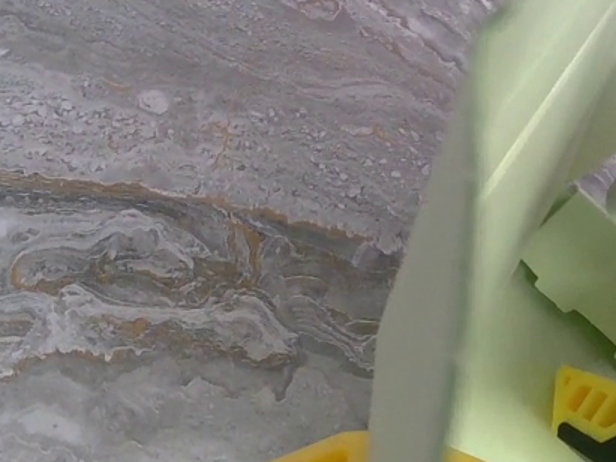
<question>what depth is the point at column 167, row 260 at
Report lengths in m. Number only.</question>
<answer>0.20</answer>
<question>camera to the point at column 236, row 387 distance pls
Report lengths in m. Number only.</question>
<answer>0.20</answer>
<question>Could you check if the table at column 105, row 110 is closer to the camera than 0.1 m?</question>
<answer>No</answer>
